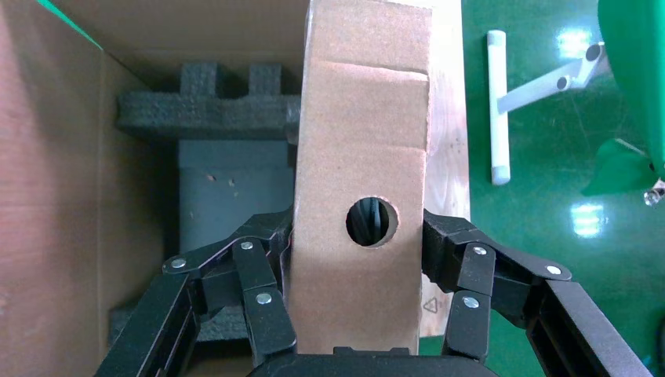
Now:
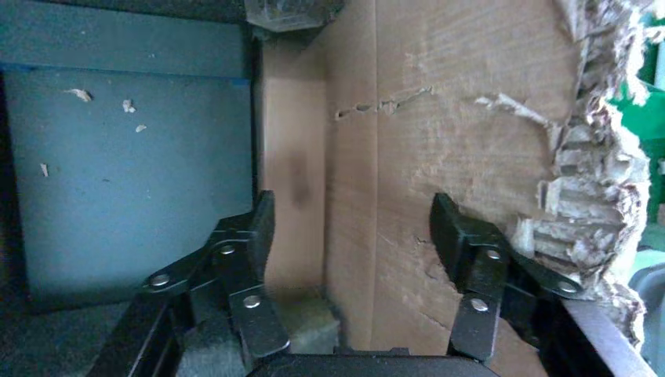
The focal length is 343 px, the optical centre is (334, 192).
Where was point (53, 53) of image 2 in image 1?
[200, 161]
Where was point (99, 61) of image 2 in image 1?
[219, 163]
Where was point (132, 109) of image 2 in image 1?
[233, 184]
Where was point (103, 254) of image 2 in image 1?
hidden
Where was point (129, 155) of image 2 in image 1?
[230, 207]
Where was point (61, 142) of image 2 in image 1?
[200, 202]
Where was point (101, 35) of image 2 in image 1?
[221, 151]
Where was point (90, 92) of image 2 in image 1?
[214, 176]
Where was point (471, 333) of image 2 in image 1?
on the gripper
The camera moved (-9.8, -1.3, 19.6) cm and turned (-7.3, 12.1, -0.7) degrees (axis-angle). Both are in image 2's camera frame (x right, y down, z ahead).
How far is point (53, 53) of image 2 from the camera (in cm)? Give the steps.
Match in image 1: (200, 161)
Lens distortion: small
Without the rotation = (200, 161) rotated by (7.3, -12.1, 0.7) degrees = (104, 107)
Shift in y = 107 - 53 = 54 px
Pixels from centre = 107 - 192 = -85 px
Depth = (focal length × move down - pixels from centre × move ahead) / shift = (343 × (-1.3) - (-85) × 19.6) / 54 = (-445.9 - (-1666)) / 54 = 1220.1 / 54 = 22.6 cm
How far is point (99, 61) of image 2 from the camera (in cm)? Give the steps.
Match in image 1: (219, 163)
Lens distortion: small
Without the rotation = (219, 163) rotated by (7.3, -12.1, 0.7) degrees = (128, 111)
Shift in y = 111 - 61 = 50 px
Pixels from centre = 111 - 192 = -81 px
Depth = (focal length × move down - pixels from centre × move ahead) / shift = (343 × (-1.3) - (-81) × 19.6) / 50 = (-445.9 - (-1587.6)) / 50 = 1141.7 / 50 = 22.8 cm
